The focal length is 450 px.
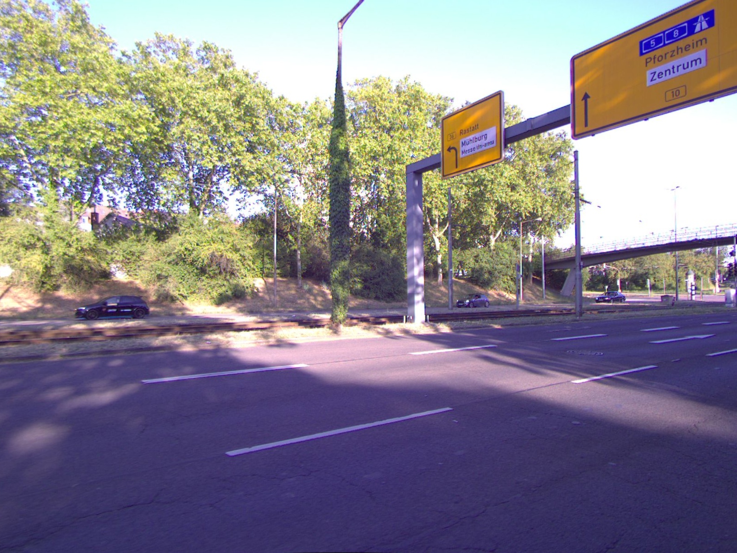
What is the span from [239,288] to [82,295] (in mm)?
11572

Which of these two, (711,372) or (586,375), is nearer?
(586,375)

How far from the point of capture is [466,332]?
14.8 m

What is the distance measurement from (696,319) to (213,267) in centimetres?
3108

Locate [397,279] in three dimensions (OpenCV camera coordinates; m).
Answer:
(2.98, 0.25, 47.62)

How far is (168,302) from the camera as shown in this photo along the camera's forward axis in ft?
113

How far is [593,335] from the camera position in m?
14.6

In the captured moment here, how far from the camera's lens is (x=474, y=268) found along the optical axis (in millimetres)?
59925

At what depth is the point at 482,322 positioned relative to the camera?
703 inches

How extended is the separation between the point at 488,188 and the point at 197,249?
110 ft

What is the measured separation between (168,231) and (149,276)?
8.36 meters

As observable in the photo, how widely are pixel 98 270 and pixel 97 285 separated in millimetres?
4812

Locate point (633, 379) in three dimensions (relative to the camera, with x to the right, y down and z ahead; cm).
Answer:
(439, 165, 780)

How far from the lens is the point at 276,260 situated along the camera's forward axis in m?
46.3

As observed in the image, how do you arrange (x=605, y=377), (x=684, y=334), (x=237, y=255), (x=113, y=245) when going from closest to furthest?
(x=605, y=377) < (x=684, y=334) < (x=237, y=255) < (x=113, y=245)

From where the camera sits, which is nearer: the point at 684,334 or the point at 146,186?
the point at 684,334

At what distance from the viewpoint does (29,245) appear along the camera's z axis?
3053 centimetres

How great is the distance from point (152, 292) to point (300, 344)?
1087 inches

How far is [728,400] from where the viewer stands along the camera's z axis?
6.46m

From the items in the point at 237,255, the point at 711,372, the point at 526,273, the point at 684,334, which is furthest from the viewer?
the point at 526,273

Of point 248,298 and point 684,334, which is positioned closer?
point 684,334

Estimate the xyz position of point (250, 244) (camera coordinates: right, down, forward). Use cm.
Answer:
(-1082, -281, 4091)

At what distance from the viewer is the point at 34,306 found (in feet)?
94.4
